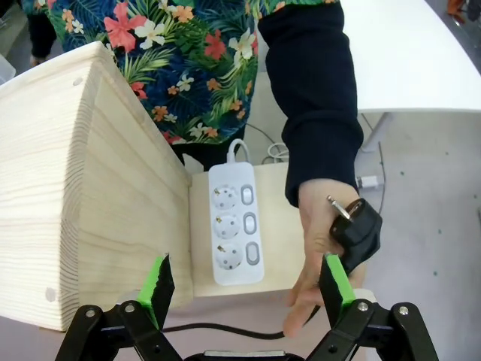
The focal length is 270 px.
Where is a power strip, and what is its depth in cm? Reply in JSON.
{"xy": [237, 259], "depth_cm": 35.4}
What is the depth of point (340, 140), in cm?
27.1
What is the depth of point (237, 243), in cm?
36.3
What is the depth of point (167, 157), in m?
0.332
